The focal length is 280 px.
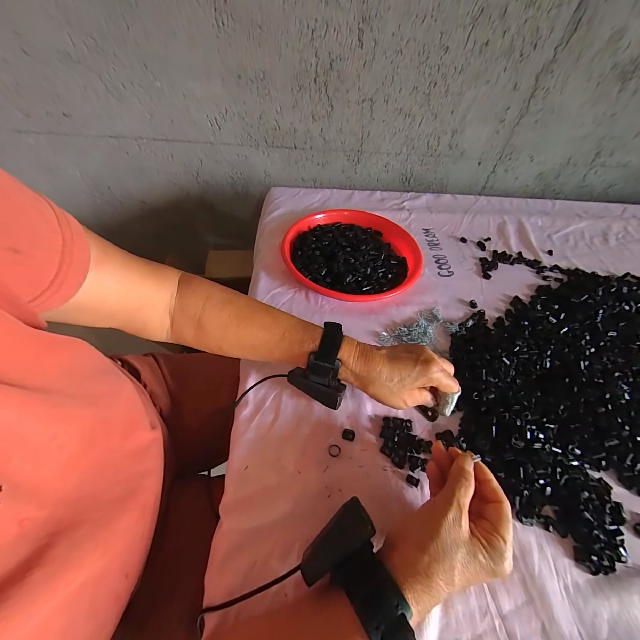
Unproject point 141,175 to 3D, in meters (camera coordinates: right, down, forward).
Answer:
(-0.530, -0.429, 0.826)

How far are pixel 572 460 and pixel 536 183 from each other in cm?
94.2

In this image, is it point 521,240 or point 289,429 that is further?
point 521,240

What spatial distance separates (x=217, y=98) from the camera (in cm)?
69.2

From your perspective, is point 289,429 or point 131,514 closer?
point 131,514

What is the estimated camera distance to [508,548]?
0.226 metres

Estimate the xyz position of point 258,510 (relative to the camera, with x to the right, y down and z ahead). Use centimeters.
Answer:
(-6.2, 19.4, 28.2)

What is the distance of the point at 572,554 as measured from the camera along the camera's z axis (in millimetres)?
280

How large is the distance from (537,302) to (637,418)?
0.213 meters

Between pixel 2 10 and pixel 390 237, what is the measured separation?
2.958 ft

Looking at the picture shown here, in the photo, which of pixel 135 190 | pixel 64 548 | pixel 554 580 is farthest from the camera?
pixel 135 190

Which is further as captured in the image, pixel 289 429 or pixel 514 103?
pixel 514 103

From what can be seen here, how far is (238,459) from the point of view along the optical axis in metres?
0.314

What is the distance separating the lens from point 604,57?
2.220 ft

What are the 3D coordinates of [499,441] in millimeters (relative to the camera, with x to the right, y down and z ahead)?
(209, 142, 325)

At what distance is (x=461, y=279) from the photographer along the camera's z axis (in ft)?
1.710

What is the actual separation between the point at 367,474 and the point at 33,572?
27.0 centimetres

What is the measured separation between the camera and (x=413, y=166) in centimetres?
85.4

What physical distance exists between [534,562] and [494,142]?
97.7 cm

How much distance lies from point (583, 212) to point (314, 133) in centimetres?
72.6

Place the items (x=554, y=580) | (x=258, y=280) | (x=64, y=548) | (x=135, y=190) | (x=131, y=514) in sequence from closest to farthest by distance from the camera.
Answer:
(x=64, y=548) → (x=131, y=514) → (x=554, y=580) → (x=258, y=280) → (x=135, y=190)

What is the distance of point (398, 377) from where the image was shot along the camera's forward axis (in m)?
0.293

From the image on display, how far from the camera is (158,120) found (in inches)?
28.35
